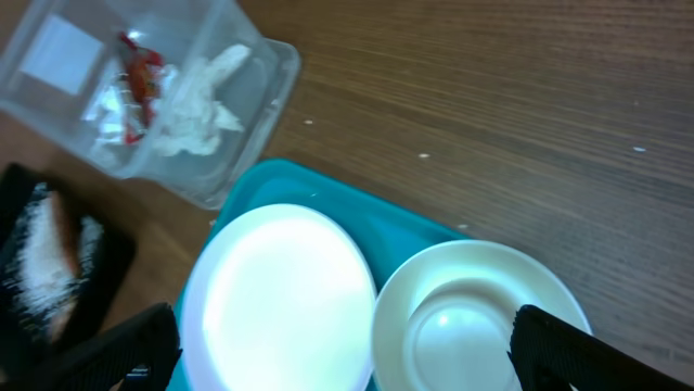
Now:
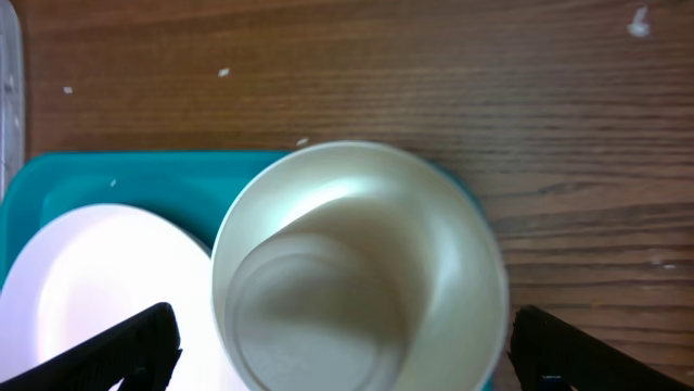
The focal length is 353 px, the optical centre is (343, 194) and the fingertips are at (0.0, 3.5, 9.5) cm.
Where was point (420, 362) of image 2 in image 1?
out of view
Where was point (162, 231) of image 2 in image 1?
[340, 244]
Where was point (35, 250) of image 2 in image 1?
[248, 218]
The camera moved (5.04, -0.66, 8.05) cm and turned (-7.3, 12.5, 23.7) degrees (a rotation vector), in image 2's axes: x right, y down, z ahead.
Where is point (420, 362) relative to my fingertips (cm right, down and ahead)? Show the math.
Same point in image 1: out of view, so can't triangulate
Estimated depth ≈ 12.9 cm
Right of the camera = (x − centre x) × depth ÷ focal length = (420 − 343) × 12.9 ÷ 353 = 2.8 cm
Down from the camera = (y − centre y) × depth ÷ focal length = (362 − 194) × 12.9 ÷ 353 = 6.1 cm
Offset = (right, down, depth) − fingertips = (2.8, 6.1, 12.9) − (0.0, 3.5, 9.5) = (2.8, 2.6, 3.4) cm
Between the fingers? no
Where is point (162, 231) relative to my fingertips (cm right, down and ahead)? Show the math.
Same point in image 1: (340, 244)
Lens distortion: small
Without the rotation = (340, 244) rotated by (7.3, -12.5, -23.7) degrees = (276, 213)
Shift in x = 276 − 162 = 114 px
Pixels from centre = 276 − 343 = -67 px
Depth = (focal length × move right − pixels from centre × move ahead) ÷ shift = (353 × 5.04 − (-67) × 8.05) ÷ 114 = (1779.12 − (-539.35)) ÷ 114 = 2318.47 ÷ 114 = 20.3 cm
Right of the camera ≈ -10.5 cm
Down from the camera ≈ 2.2 cm
Offset = (right, down, depth) − fingertips = (-10.5, 2.2, 20.3) − (0.0, 3.5, 9.5) = (-10.5, -1.3, 10.8) cm
Between the fingers? no
